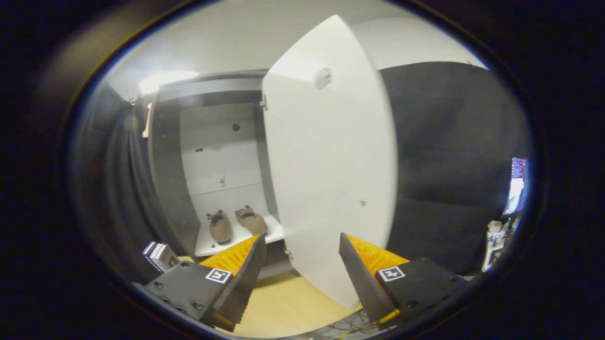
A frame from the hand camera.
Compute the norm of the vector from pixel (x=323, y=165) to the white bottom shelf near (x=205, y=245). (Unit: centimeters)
53.3 cm.
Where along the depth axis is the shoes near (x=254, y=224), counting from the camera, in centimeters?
51.6 cm.
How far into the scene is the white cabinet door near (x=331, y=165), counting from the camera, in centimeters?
25.7 cm.
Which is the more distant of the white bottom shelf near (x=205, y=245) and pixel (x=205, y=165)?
Pixel (x=205, y=165).
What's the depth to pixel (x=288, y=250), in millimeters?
535 mm.
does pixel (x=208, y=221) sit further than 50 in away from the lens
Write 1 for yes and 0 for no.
0
